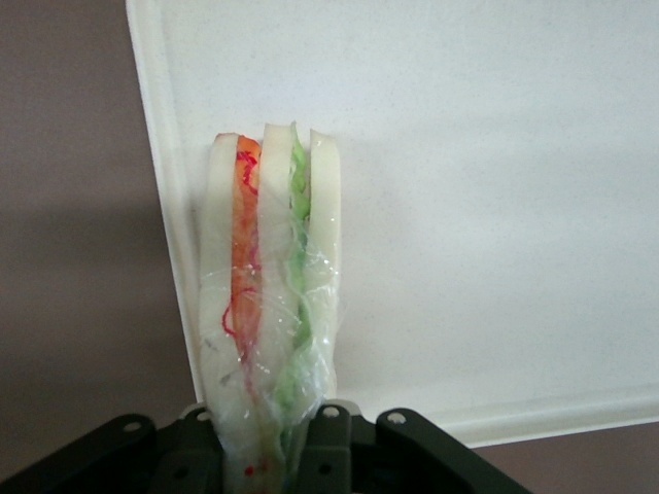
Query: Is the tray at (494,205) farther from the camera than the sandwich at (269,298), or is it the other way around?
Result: The tray
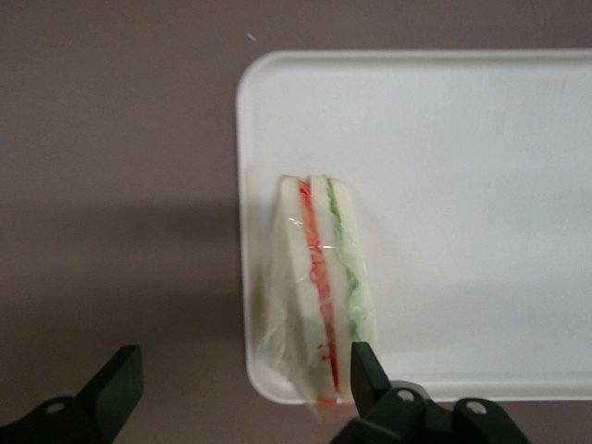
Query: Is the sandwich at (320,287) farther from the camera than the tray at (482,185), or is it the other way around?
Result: The tray
